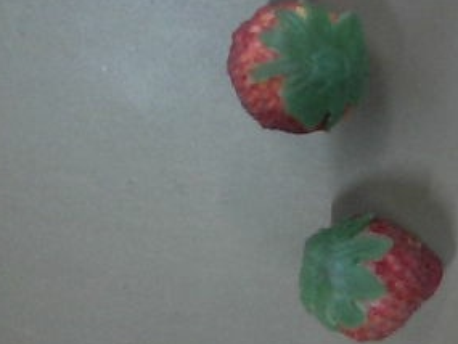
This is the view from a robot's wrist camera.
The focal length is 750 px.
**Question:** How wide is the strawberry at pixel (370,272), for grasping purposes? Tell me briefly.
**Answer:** The strawberry at pixel (370,272) is approximately 1.2 in in width.

